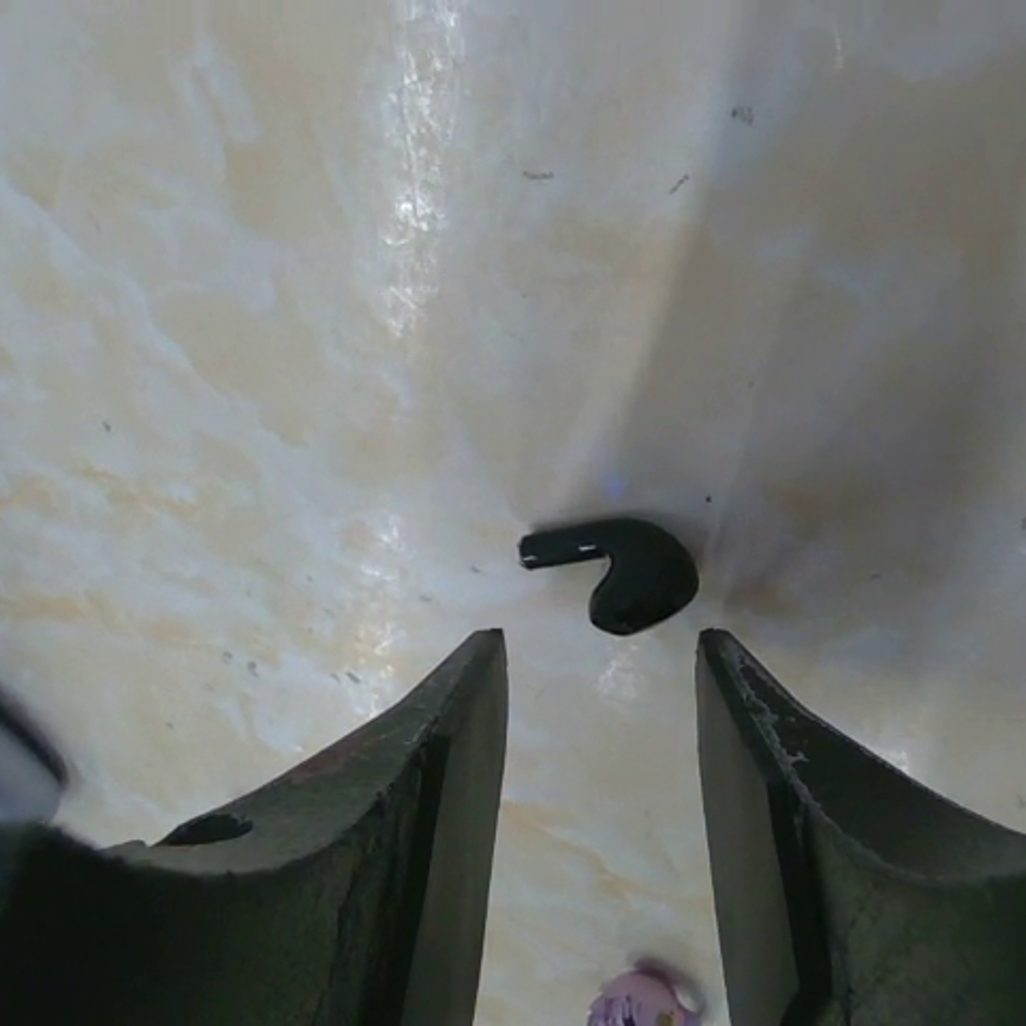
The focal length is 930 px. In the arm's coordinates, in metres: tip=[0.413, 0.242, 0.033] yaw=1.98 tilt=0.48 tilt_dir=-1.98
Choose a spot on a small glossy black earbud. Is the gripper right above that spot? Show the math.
Small glossy black earbud: pixel (648, 586)
Where the gripper would land: (610, 633)
Gap right in the picture ≈ 0.006 m
Gap up in the picture ≈ 0.009 m
Picture right, in the arm's axes = (cos(yaw), sin(yaw)) = (cos(1.98), sin(1.98)) = (-0.398, 0.917)
Picture up, in the arm's axes = (-sin(yaw), cos(yaw)) = (-0.917, -0.398)
Move = gap right · picture right + gap up · picture up = 0.006 · (-0.398, 0.917) + 0.009 · (-0.917, -0.398) = (-0.011, 0.002) m
Goal = tip + move = (0.413, 0.242) + (-0.011, 0.002) = (0.402, 0.244) m
Length of the move = √((-0.011)² + 0.002²) = 0.011 m
Lined up (within 0.02 m)? 0.011 < 0.02, so yes
